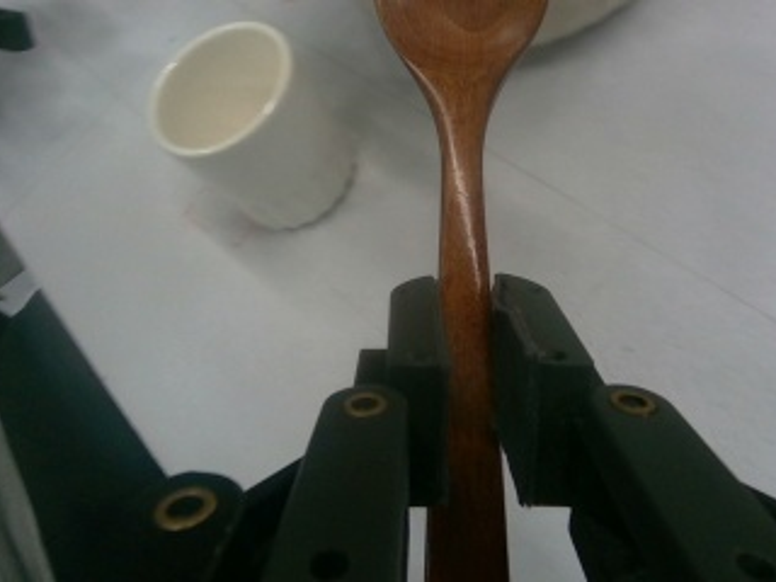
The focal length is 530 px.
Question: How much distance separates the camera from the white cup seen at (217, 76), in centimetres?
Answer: 23 cm.

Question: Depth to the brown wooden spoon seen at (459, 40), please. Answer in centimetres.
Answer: 11 cm.

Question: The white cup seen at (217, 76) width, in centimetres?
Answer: 6 cm.

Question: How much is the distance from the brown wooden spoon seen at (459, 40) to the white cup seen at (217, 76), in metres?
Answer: 0.15 m.

